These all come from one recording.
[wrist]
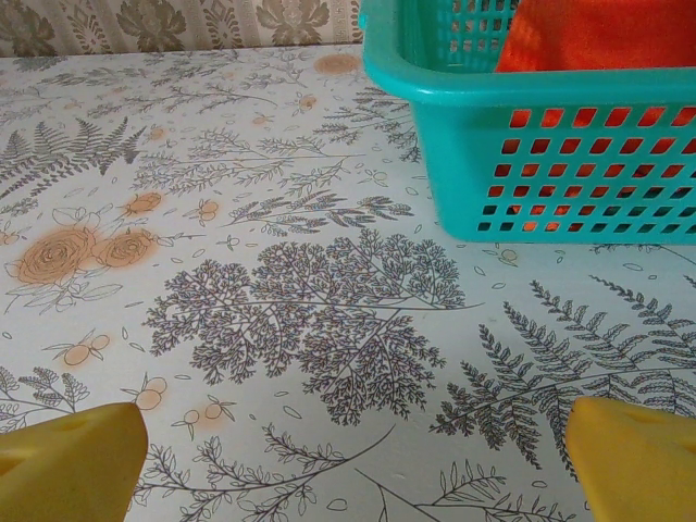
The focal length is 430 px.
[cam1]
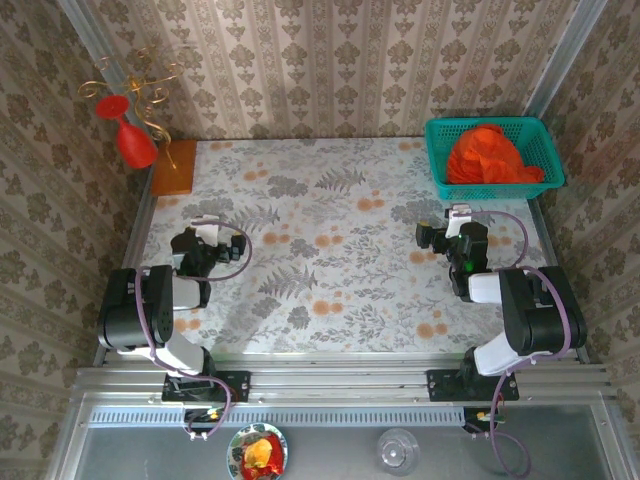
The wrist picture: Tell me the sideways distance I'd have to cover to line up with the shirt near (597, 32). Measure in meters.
right 0.123

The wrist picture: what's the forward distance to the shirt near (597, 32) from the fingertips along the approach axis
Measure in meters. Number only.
0.167

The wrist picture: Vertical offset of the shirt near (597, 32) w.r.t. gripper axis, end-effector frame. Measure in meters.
up 0.086

